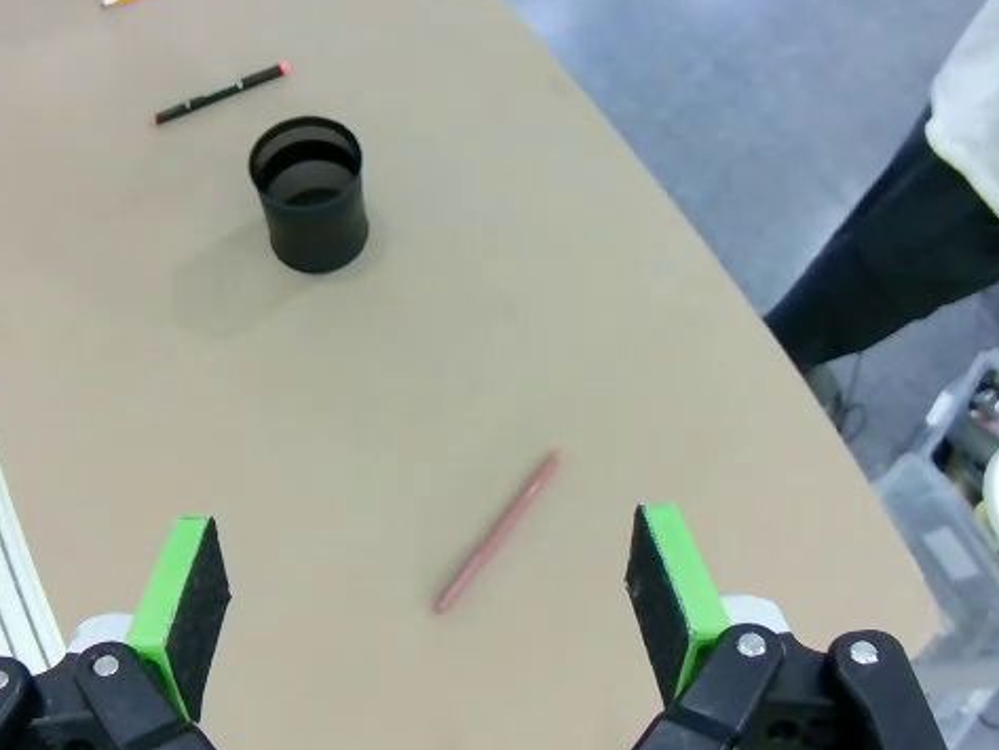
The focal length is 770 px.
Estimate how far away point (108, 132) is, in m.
0.67
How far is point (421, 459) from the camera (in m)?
0.55
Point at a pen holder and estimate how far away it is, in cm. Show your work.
Location: (309, 157)
Opposite edges: (301, 119), (315, 273)
Size in the image = √((315 - 301)² + (273 - 119)²) = 155 px
True size ≈ 12.1 cm
Distance from the camera = focal length · true size / size in the image = 770 · 12.1 / 155 = 60.1 cm
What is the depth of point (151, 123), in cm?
67.4
